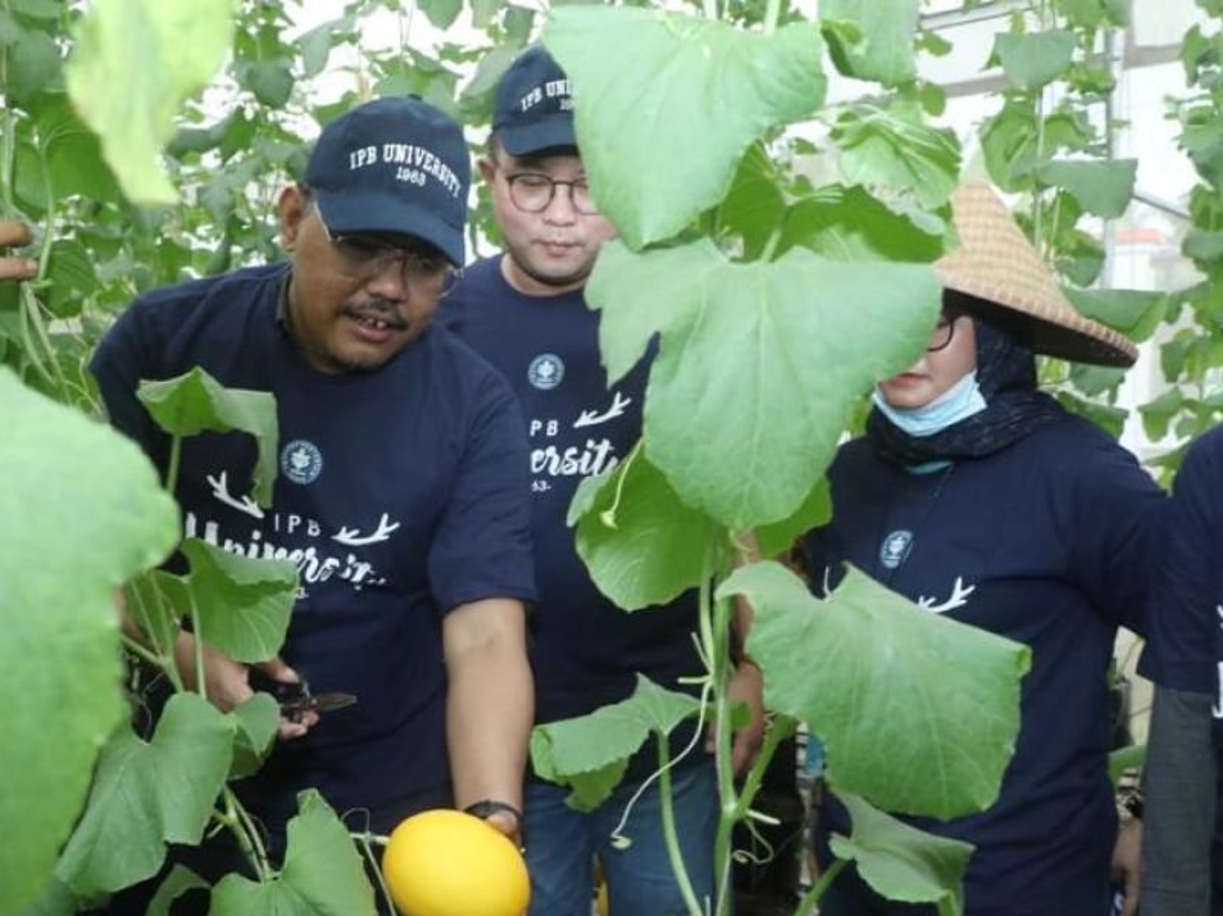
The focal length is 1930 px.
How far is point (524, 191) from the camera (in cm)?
253.9
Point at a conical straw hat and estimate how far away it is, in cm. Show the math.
Location: (1020, 283)
Edge pixels: (953, 212), (1127, 367)
Apparent size = sqrt((1127 - 953)**2 + (367 - 212)**2) = 233 px
True size ~ 27.1 cm
Distance = focal length * true size / apparent size = 1930 * 27.1 / 233 = 224.5 cm
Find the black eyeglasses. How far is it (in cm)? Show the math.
Location: (388, 258)
Edge pixels: (310, 212), (460, 278)
Apparent size = sqrt((460 - 310)**2 + (278 - 212)**2) = 164 px
True size ~ 18.6 cm
Distance = focal length * true size / apparent size = 1930 * 18.6 / 164 = 218.9 cm
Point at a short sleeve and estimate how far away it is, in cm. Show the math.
Location: (1185, 583)
Edge pixels: (1176, 689), (1196, 443)
Apparent size = sqrt((1196 - 1176)**2 + (689 - 443)**2) = 247 px
True size ~ 27.4 cm
Distance = focal length * true size / apparent size = 1930 * 27.4 / 247 = 214.1 cm
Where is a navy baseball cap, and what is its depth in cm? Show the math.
Location: (394, 173)
Edge pixels: (316, 139), (467, 205)
Apparent size = sqrt((467 - 316)**2 + (205 - 139)**2) = 165 px
True size ~ 18.4 cm
Distance = focal length * true size / apparent size = 1930 * 18.4 / 165 = 215.2 cm
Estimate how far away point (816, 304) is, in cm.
132.6
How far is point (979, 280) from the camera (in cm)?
219.6
